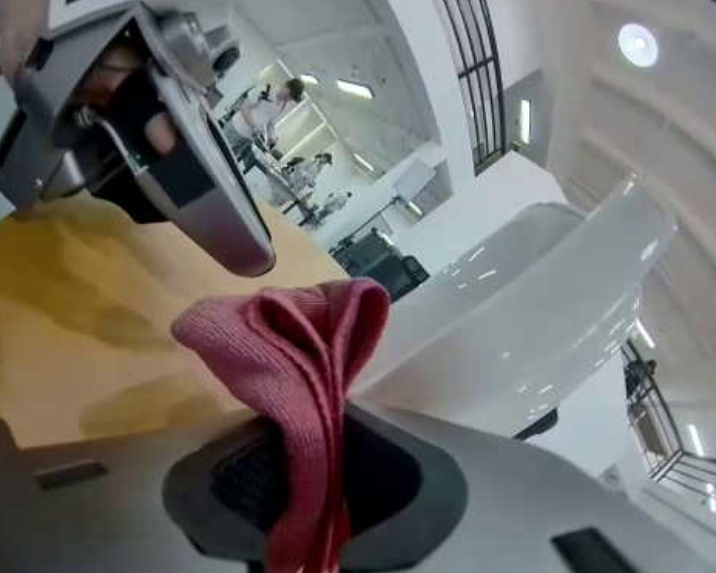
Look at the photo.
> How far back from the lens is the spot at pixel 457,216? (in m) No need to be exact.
Around 3.19 m.
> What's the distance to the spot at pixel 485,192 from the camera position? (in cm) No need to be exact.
Maybe 312 cm.
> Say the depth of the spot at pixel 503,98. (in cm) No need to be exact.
That's 254 cm.
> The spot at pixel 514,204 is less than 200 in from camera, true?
yes
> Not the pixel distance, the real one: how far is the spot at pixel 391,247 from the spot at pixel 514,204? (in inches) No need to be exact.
~76 in
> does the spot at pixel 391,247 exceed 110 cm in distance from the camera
yes
